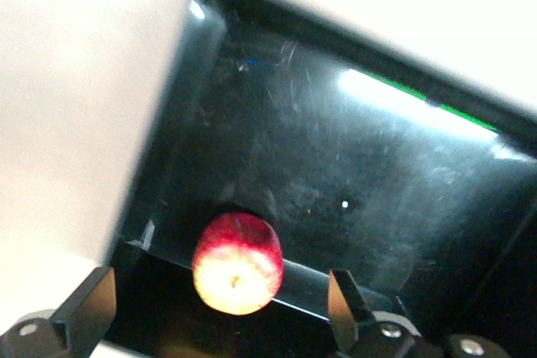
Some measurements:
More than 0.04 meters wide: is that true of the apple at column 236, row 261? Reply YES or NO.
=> YES.
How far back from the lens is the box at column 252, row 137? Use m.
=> Its depth is about 0.290 meters.
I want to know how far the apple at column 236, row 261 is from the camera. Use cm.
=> Roughly 24.8 centimeters.
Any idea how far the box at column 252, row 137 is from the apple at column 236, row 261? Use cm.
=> Around 9.6 centimeters, point to point.
